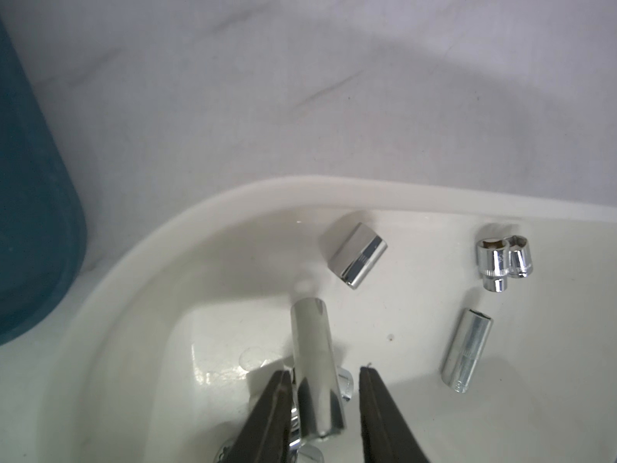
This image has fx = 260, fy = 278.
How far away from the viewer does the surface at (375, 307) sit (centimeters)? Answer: 13.9
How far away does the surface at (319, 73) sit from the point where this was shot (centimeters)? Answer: 10.8
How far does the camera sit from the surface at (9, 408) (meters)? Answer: 0.097
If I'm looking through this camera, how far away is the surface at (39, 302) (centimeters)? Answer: 8.7
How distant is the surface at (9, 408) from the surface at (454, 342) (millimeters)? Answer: 215
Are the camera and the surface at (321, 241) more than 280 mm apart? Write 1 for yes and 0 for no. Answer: 0
